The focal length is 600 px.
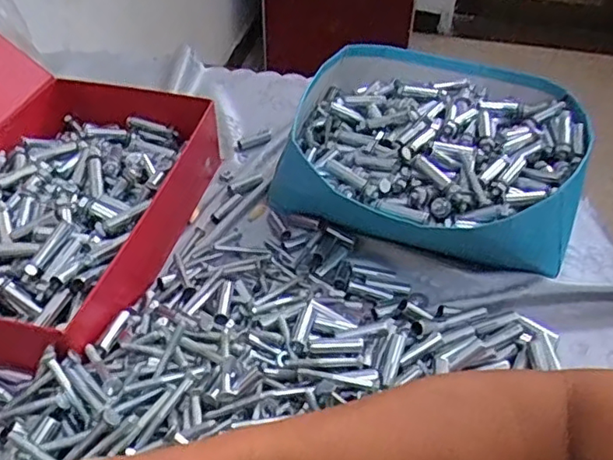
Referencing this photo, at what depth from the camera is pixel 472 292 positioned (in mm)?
519

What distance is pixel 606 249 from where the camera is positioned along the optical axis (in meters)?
0.59

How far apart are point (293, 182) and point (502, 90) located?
0.27 m

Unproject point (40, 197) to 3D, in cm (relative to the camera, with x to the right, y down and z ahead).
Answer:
(-22.5, -2.7, 51.1)

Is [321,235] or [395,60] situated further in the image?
[395,60]

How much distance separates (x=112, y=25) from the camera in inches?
49.11

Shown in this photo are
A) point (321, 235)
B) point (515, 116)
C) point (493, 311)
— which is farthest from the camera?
point (515, 116)

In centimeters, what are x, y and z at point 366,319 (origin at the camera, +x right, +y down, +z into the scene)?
(4.8, 7.3, 49.1)

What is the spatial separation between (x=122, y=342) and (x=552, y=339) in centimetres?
33.4

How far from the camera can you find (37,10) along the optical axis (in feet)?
3.72

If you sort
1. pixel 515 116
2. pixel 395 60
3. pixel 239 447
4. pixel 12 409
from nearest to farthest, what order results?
pixel 239 447, pixel 12 409, pixel 515 116, pixel 395 60

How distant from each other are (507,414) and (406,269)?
0.733 ft

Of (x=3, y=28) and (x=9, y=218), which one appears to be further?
(x=3, y=28)

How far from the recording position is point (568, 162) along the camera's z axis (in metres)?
0.54

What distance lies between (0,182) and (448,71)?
0.49m

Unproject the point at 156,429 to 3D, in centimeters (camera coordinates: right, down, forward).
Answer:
(-9.2, 12.3, 37.3)

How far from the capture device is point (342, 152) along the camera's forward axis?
1.846 ft

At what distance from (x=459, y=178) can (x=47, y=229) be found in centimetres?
33.7

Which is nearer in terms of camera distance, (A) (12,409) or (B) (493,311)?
(A) (12,409)

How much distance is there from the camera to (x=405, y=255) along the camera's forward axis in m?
0.56

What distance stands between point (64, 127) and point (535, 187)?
473 mm

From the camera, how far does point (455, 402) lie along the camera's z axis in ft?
1.09

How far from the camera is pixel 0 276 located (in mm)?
451
